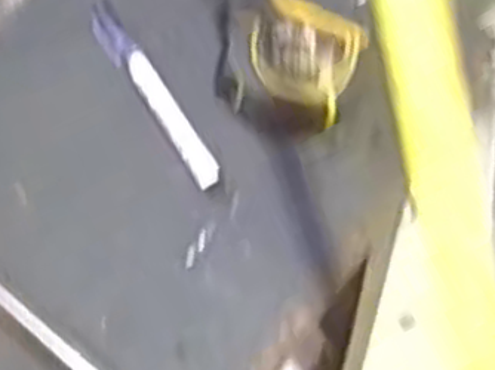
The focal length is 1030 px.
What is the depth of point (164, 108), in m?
0.587
